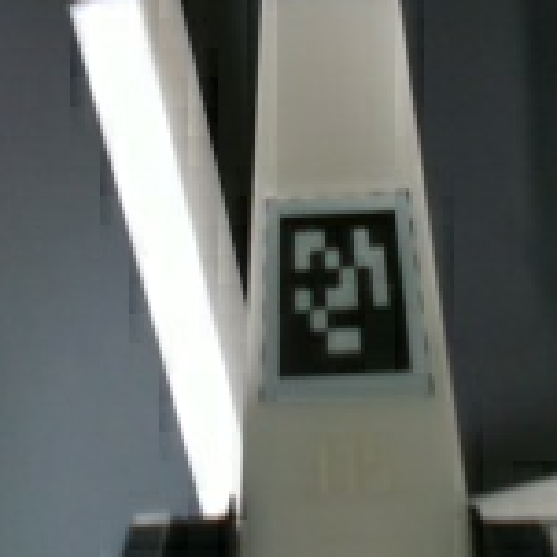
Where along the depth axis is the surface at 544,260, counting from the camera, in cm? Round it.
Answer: 20
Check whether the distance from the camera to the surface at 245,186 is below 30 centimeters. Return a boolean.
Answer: true
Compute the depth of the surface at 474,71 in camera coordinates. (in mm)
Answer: 187
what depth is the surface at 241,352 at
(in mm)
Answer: 213
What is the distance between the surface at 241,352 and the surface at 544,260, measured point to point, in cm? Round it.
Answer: 11
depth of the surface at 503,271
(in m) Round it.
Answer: 0.21
